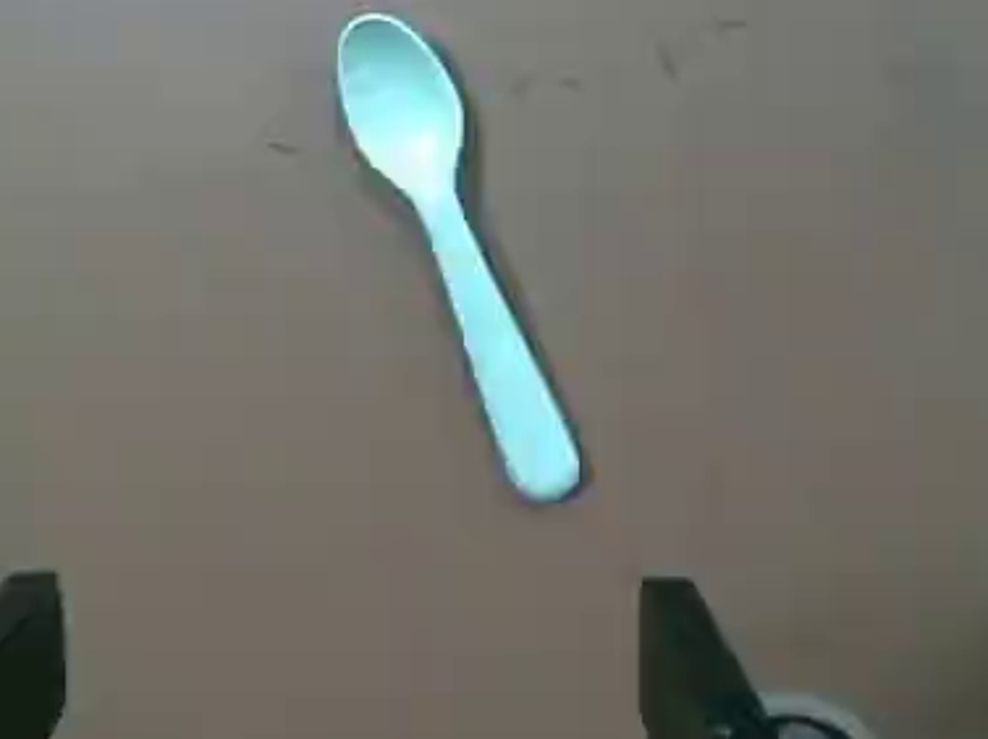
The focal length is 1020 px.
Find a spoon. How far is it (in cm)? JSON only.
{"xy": [402, 106], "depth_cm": 29.1}
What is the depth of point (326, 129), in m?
0.303
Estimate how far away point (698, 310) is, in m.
0.292
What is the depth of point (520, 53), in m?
0.287
